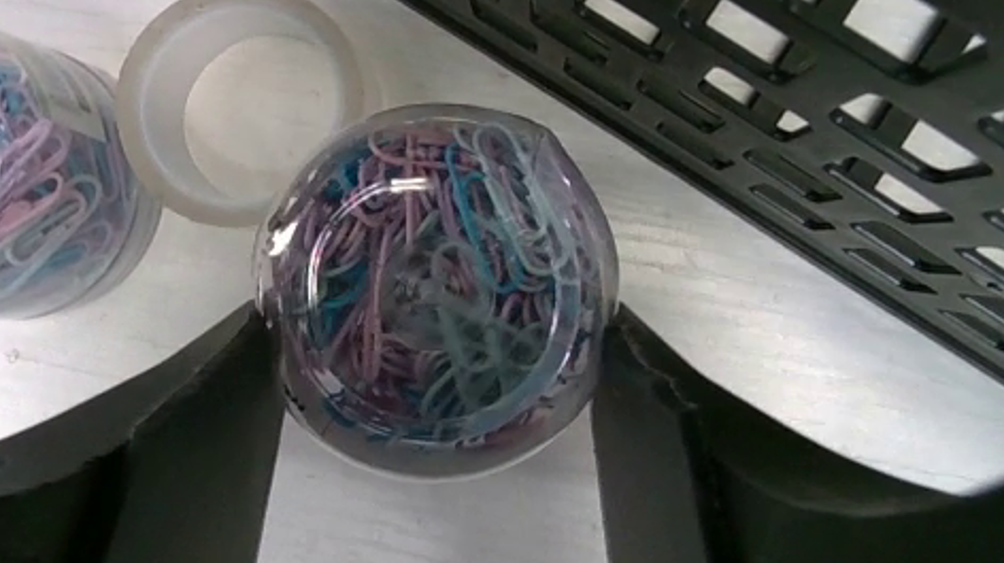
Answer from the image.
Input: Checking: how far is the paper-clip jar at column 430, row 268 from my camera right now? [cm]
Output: Looks like 12.9 centimeters.
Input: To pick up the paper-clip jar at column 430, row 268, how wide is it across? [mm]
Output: 57 millimeters
